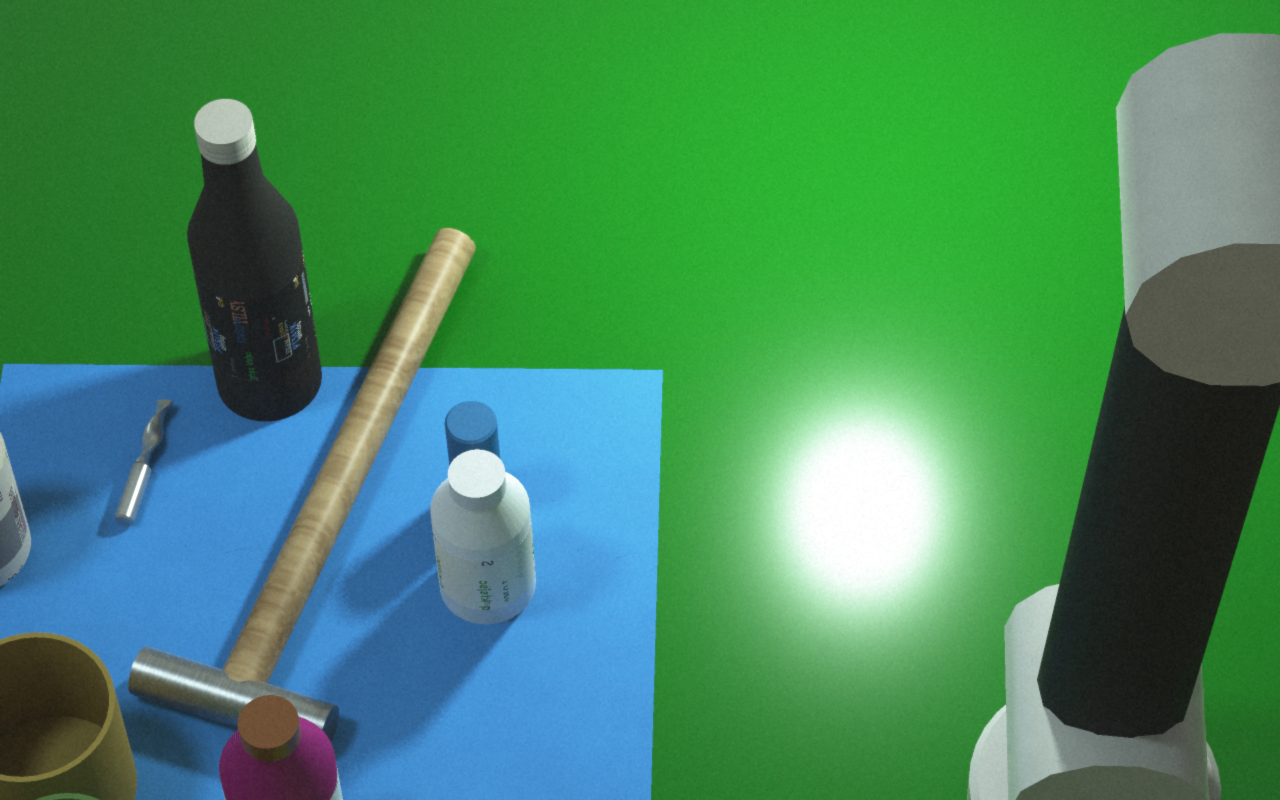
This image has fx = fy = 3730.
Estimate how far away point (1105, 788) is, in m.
1.81
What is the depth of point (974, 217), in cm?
216.9
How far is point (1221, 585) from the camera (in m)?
1.72
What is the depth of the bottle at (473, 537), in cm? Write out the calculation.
Actual size ≈ 5.1 cm
Opposite edges: (434, 541), (531, 532)
Size in pixels = √((531 - 434)² + (541 - 532)²) = 97 px
Distance from the camera = focal length × actual size / size in pixels = 3730 × 5.1 / 97 = 196.1 cm
